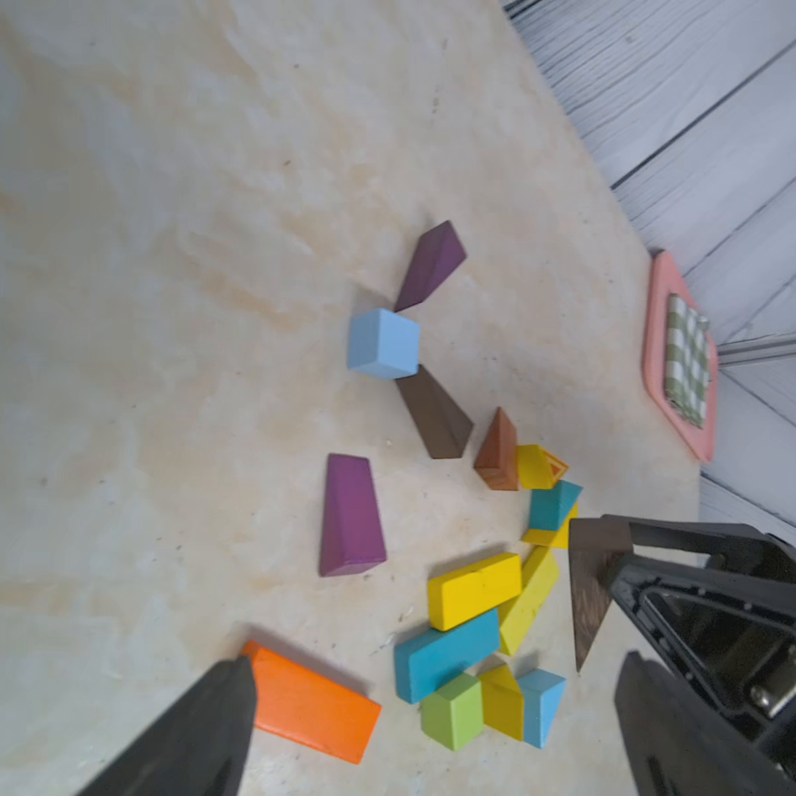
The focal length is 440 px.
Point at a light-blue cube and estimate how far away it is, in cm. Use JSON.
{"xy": [379, 346], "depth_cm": 24.9}
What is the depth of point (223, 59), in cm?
22.4
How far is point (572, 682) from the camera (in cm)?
42.4
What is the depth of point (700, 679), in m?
0.167
